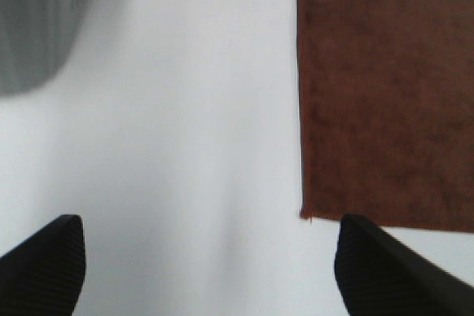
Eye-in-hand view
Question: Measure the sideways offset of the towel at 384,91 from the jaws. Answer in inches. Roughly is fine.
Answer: right 6

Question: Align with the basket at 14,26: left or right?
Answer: left

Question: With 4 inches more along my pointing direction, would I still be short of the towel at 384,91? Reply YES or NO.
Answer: YES.

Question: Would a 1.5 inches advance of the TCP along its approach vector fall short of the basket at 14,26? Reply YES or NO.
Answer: YES.

